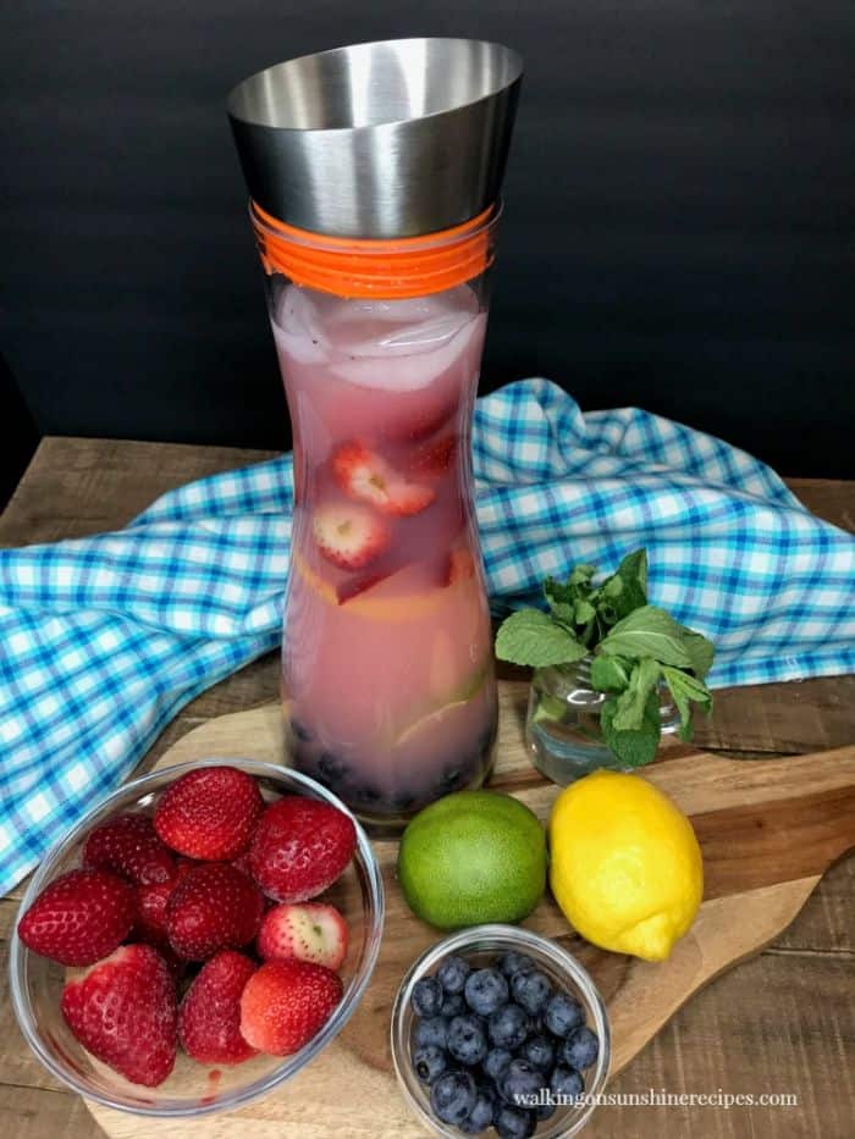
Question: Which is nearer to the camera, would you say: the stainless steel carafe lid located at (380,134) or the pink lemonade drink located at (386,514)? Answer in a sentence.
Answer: Out of the stainless steel carafe lid located at (380,134) and the pink lemonade drink located at (386,514), closest to the camera is the stainless steel carafe lid.

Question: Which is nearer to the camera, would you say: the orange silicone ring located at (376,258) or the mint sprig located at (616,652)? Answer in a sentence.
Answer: Out of the orange silicone ring located at (376,258) and the mint sprig located at (616,652), closest to the camera is the orange silicone ring.

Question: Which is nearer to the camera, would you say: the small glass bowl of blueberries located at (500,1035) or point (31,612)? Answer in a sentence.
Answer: Out of the small glass bowl of blueberries located at (500,1035) and point (31,612), closest to the camera is the small glass bowl of blueberries located at (500,1035).

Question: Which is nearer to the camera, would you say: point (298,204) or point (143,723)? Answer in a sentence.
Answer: Out of point (298,204) and point (143,723), closest to the camera is point (298,204).

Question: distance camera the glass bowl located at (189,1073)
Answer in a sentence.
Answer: As far as I can tell, the glass bowl located at (189,1073) is 62.5 centimetres from the camera.

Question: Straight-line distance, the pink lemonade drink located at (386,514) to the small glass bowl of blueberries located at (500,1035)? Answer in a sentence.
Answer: Going straight from the pink lemonade drink located at (386,514) to the small glass bowl of blueberries located at (500,1035) covers 19.3 centimetres.

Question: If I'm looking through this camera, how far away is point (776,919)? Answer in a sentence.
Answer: Point (776,919) has a depth from the camera of 68.2 centimetres.

